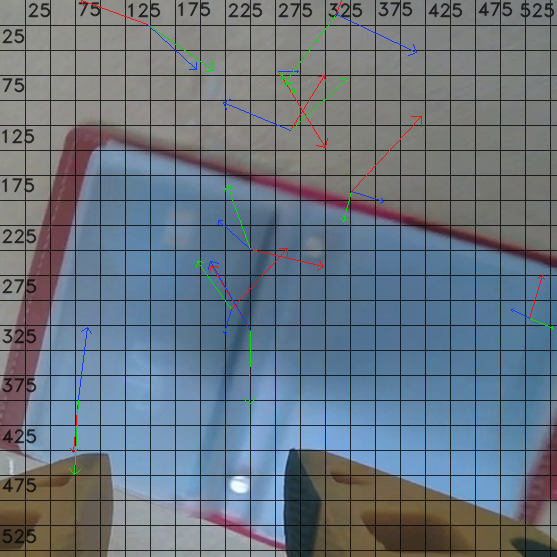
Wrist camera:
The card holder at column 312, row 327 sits 0.153 m from the camera.
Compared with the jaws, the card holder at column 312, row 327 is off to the right.
